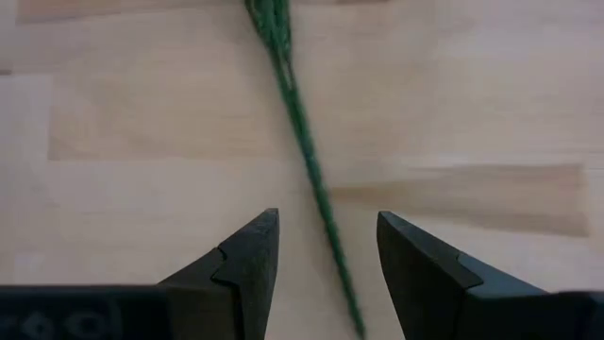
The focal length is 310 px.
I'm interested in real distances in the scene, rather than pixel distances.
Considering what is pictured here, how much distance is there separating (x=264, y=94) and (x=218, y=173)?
0.140ft

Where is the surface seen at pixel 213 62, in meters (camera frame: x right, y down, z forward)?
(-0.043, -0.053, 0.147)

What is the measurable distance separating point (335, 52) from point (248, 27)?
1.72 inches

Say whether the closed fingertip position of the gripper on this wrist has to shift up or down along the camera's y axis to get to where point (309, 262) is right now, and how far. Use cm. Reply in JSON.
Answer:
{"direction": "down", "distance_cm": 2.1}

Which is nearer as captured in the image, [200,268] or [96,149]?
[200,268]

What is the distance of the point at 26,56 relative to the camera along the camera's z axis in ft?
0.502

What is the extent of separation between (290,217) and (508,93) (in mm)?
114

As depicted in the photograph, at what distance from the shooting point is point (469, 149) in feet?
0.447

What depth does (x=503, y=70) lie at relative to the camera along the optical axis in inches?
5.45

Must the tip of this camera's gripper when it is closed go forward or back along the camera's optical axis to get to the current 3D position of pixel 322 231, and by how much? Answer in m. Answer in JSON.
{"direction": "forward", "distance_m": 0.027}

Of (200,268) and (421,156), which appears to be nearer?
(200,268)

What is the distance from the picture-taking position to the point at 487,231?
133mm

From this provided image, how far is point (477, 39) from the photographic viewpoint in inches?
5.52

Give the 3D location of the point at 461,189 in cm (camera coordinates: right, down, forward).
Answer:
(7.0, 0.8, 13.5)

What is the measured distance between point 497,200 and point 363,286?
70 mm

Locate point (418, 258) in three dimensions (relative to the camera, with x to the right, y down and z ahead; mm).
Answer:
(28, 21, 75)

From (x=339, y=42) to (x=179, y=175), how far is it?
0.320 ft

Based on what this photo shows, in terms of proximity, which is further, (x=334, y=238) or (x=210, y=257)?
(x=334, y=238)

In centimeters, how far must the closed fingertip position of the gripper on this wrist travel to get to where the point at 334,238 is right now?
2.8

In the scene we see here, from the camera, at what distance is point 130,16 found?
151mm

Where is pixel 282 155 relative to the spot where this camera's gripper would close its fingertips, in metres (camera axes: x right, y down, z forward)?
(-0.020, -0.027, 0.031)

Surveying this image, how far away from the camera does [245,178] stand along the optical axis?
141mm

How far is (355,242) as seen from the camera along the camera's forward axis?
0.136 metres

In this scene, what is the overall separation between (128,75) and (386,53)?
125mm

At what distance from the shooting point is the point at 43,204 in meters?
0.146
